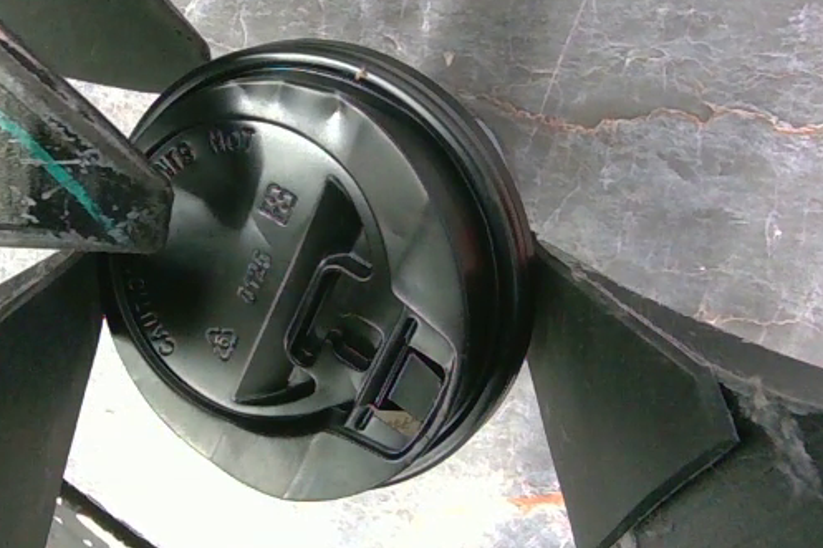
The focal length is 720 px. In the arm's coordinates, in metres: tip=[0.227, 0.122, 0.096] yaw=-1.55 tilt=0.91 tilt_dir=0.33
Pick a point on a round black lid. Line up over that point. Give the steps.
Round black lid: pixel (322, 315)
Where the gripper would land: (308, 256)
Offset right in the picture ~ 0.011 m
Offset up in the picture ~ -0.007 m
Picture right, in the arm's axes = (cos(yaw), sin(yaw)) = (cos(-1.55), sin(-1.55)) = (0.021, -1.000)
Picture up, in the arm's axes = (-sin(yaw), cos(yaw)) = (1.000, 0.021)
Move = offset right * picture right + offset up * picture up = 0.011 * (0.021, -1.000) + (-0.007) * (1.000, 0.021) = (-0.007, -0.011) m
Goal = tip + move = (0.227, 0.122) + (-0.007, -0.011) = (0.220, 0.111) m
Distance to move = sqrt((-0.007)**2 + (-0.011)**2) = 0.013 m
Lined up already (within 0.02 m)? 0.013 < 0.02, so yes
